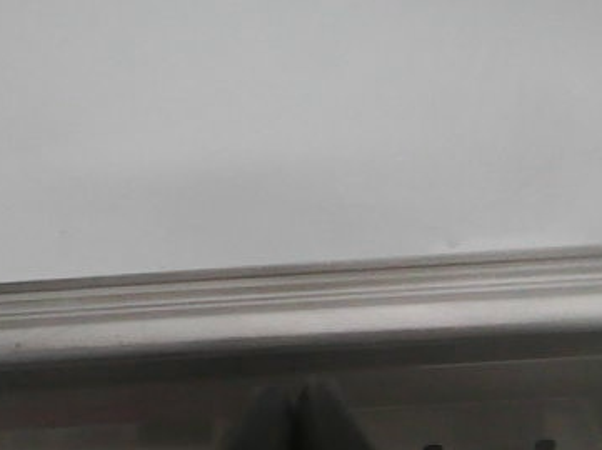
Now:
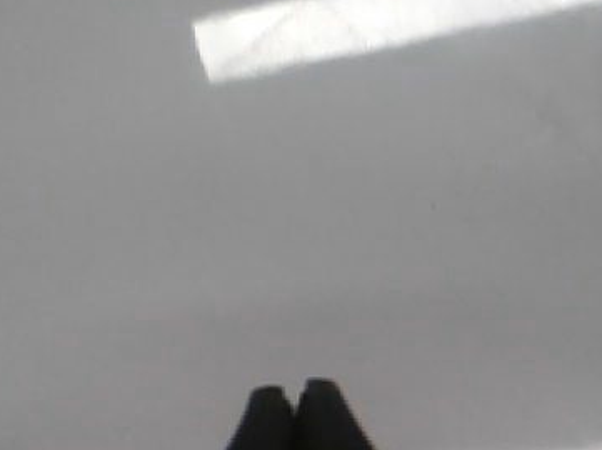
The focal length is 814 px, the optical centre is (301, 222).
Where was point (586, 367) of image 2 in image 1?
[559, 22]
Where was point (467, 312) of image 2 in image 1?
out of view
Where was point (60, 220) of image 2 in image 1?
out of view
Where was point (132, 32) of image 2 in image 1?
out of view
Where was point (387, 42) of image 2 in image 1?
out of view
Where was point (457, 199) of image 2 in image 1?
out of view
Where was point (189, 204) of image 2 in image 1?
out of view
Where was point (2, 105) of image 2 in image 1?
out of view
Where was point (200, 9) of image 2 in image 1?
out of view
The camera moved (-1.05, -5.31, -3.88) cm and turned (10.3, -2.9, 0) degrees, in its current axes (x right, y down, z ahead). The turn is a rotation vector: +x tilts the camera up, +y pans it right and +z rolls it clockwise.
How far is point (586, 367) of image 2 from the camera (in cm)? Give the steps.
Match in image 1: (559, 22)
Lens distortion: small
Without the rotation = (559, 22) rotated by (-10.3, 2.9, 0) degrees = (597, 170)
Disparity in y = 170 − 367 = -197 px
Pixels from centre = 170 − 222 = -52 px
Depth = (focal length × move down − pixels from centre × move ahead) / disparity = (814 × (-5.31) − (-52) × (-3.88)) / (-197) = (-4322.34 − 201.76) / (-197) = -4524.1 / (-197) = 23.0 cm
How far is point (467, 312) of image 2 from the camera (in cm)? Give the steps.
Match in image 1: out of view, so can't triangulate
Depth ≈ 24.1 cm
